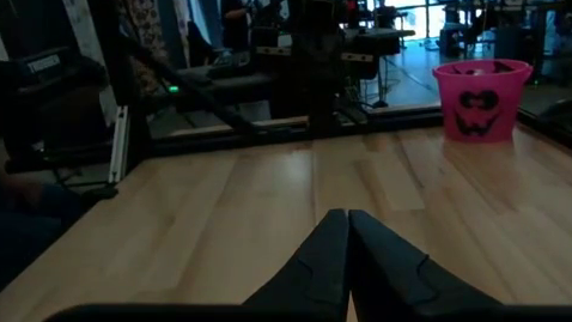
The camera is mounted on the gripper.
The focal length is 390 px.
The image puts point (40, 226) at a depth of 53.6 cm.
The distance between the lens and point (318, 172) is 59.8 cm.
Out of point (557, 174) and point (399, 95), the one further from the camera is point (399, 95).
